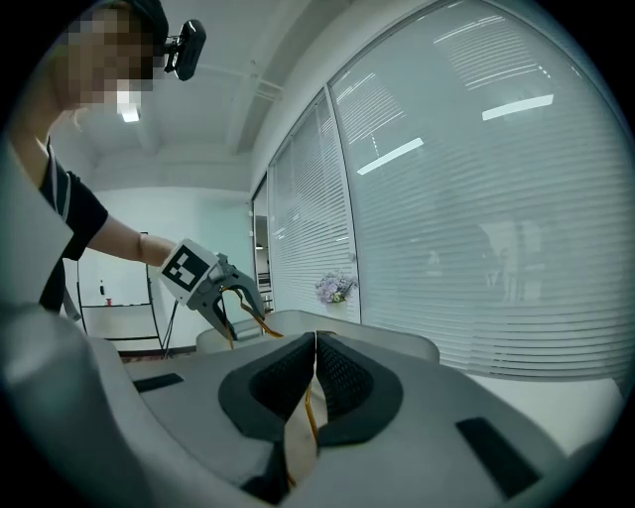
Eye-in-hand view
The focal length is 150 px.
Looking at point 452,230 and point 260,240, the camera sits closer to point 452,230.
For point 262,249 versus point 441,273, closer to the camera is point 441,273.
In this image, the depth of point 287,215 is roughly 46.3 in.
